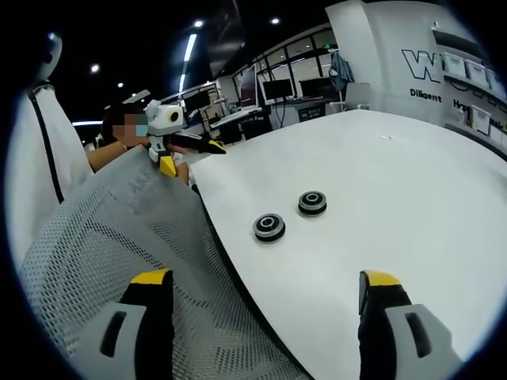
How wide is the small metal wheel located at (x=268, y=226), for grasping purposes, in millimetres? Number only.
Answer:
43
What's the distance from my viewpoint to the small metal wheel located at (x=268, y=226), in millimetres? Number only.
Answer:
217
